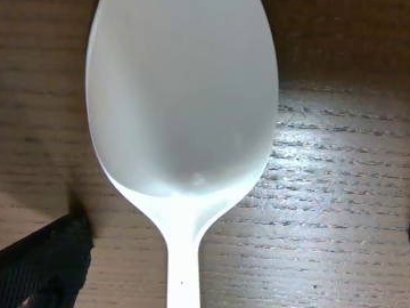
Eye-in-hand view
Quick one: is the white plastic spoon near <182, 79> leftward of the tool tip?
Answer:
Yes
